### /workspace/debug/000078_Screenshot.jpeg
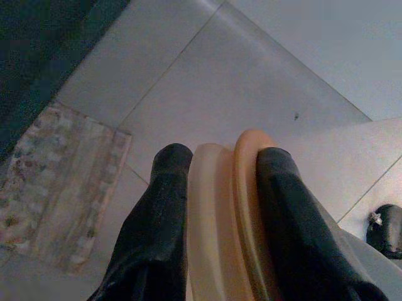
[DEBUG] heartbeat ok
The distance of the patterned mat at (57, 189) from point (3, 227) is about 18 cm.
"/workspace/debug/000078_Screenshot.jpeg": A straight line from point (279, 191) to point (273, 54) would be 64 cm long.
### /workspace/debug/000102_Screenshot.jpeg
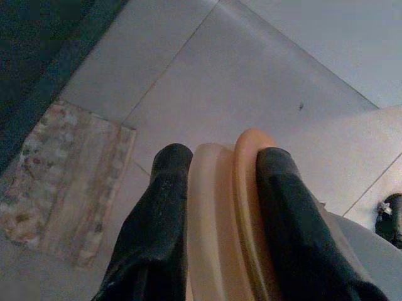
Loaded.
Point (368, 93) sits 58 cm from the camera.
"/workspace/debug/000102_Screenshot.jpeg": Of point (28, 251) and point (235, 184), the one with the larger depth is point (28, 251).
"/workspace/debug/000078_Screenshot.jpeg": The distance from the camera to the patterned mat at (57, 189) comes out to 70 cm.
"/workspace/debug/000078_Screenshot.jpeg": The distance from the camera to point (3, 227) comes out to 70 cm.
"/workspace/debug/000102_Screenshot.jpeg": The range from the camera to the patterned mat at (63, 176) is 71 cm.
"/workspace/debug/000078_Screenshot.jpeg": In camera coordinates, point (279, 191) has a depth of 7 cm.
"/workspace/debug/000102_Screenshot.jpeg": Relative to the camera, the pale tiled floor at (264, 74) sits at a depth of 64 cm.
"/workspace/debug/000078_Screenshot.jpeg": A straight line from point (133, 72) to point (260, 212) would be 68 cm long.
